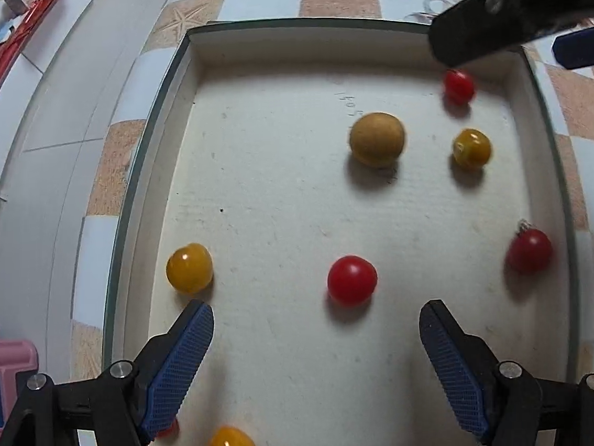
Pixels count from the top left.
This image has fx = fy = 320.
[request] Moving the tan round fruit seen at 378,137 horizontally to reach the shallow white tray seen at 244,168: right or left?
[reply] Left.
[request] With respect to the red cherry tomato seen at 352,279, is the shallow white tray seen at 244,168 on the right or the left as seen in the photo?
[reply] Left.
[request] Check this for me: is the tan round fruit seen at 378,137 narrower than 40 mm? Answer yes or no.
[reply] Yes.
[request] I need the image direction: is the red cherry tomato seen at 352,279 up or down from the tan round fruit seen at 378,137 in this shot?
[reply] Down.
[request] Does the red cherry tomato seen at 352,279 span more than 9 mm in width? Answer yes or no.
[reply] Yes.
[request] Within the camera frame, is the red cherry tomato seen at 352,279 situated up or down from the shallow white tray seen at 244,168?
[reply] Down.
